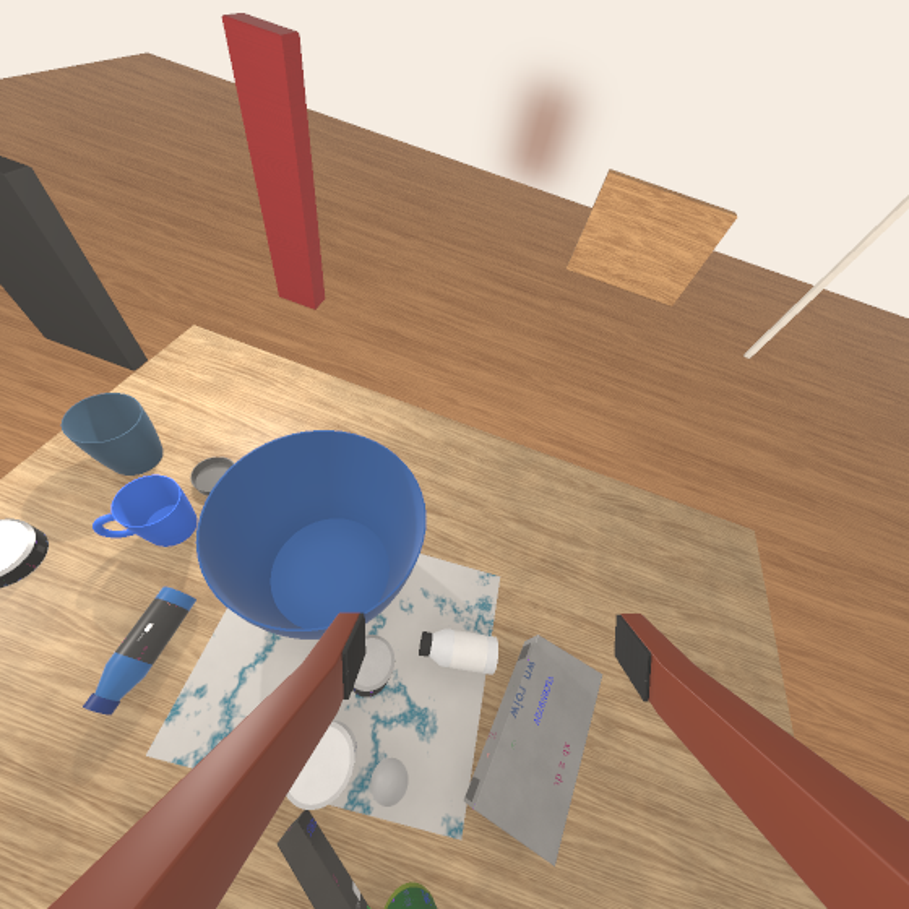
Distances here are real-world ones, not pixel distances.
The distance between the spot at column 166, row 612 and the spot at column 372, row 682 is 286 millimetres.
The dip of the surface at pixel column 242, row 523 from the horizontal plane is 81°.
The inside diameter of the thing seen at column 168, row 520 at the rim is 74 millimetres.
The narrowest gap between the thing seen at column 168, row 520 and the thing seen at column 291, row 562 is 100 millimetres.
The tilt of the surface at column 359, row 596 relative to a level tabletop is 0°.
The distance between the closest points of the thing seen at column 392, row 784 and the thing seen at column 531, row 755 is 71 millimetres.
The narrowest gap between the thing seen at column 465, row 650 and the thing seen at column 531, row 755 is 29 millimetres.
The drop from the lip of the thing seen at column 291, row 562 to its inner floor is 191 millimetres.
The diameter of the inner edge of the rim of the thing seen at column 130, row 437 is 89 millimetres.
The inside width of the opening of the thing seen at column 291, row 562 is 231 millimetres.
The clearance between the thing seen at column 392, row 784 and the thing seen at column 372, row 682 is 66 millimetres.
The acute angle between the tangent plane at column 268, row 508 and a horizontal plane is 79°.
